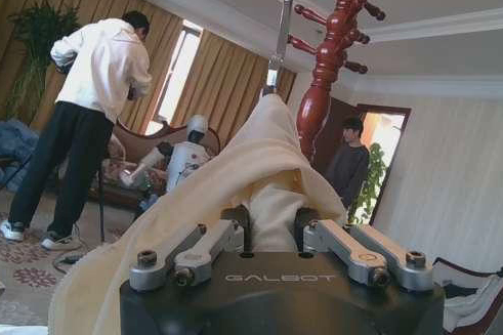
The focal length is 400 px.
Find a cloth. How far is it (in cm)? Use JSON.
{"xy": [110, 57], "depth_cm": 256.4}
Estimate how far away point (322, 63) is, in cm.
108.8
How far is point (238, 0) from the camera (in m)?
4.44
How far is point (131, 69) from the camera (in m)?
2.63
